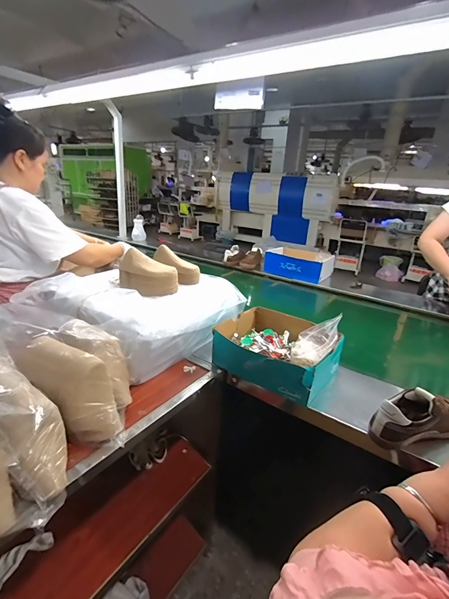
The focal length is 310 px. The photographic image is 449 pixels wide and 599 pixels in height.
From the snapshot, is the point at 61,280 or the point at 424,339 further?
the point at 424,339

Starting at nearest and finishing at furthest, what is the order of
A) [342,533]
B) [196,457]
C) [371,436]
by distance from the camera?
[342,533]
[371,436]
[196,457]

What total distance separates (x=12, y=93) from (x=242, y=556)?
8.242 ft

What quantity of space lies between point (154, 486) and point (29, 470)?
0.50 m

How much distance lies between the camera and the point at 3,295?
0.99m

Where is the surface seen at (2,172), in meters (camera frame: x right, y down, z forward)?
(-0.734, -0.419, 1.016)

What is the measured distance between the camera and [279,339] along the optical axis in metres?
0.84

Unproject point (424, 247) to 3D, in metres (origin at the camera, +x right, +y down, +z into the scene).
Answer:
(0.895, -0.231, 1.375)

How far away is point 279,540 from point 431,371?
103.5cm

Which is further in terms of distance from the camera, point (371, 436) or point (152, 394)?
point (152, 394)

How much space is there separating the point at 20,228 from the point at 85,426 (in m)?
0.71

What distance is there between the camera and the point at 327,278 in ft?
5.73

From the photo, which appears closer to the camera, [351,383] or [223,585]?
[351,383]

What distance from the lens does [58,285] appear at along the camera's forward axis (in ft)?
2.49

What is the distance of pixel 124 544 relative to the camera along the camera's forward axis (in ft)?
2.37

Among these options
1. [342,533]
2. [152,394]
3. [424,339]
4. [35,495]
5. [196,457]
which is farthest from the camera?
[424,339]

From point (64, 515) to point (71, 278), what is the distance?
0.56m

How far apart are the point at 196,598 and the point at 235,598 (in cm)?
12.3

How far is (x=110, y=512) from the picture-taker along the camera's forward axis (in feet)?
2.42

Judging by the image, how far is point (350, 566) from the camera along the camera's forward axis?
23.1cm

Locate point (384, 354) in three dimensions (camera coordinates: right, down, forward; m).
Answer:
(0.797, 0.275, 1.526)

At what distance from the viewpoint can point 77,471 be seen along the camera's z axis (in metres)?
0.52

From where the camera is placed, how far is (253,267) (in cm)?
182.9
